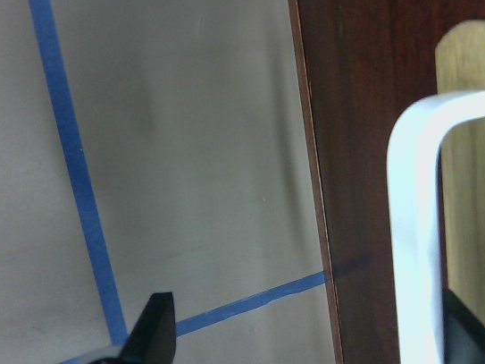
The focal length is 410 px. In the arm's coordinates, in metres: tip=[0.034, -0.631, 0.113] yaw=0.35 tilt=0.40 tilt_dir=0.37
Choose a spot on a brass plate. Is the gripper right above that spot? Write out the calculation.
Brass plate: pixel (480, 55)
Where the gripper would land: (215, 224)
Gap right in the picture ≈ 0.045 m
Gap up in the picture ≈ 0.089 m
Picture right, in the arm's axes = (cos(yaw), sin(yaw)) = (cos(0.35), sin(0.35)) = (0.939, 0.343)
Picture up, in the arm's axes = (-sin(yaw), cos(yaw)) = (-0.343, 0.939)
Move = gap right * picture right + gap up * picture up = 0.045 * (0.939, 0.343) + 0.089 * (-0.343, 0.939) = (0.012, 0.099) m
Target = tip + move = (0.034, -0.631) + (0.012, 0.099) = (0.046, -0.532) m
Distance to move = sqrt(0.012^2 + 0.099^2) = 0.100 m
Lined up (within 0.02 m)? 0.100 >= 0.02, so no
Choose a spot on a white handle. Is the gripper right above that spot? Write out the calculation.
White handle: pixel (420, 131)
Where the gripper would land: (215, 224)
Gap right in the picture ≈ 0.022 m
Gap up in the picture ≈ 0.066 m
Picture right, in the arm's axes = (cos(yaw), sin(yaw)) = (cos(0.35), sin(0.35)) = (0.939, 0.343)
Picture up, in the arm's axes = (-sin(yaw), cos(yaw)) = (-0.343, 0.939)
Move = gap right * picture right + gap up * picture up = 0.022 * (0.939, 0.343) + 0.066 * (-0.343, 0.939) = (-0.002, 0.070) m
Target = tip + move = (0.034, -0.631) + (-0.002, 0.070) = (0.032, -0.561) m
Distance to move = sqrt((-0.002)^2 + 0.070^2) = 0.070 m
Lined up (within 0.02 m)? 0.070 >= 0.02, so no
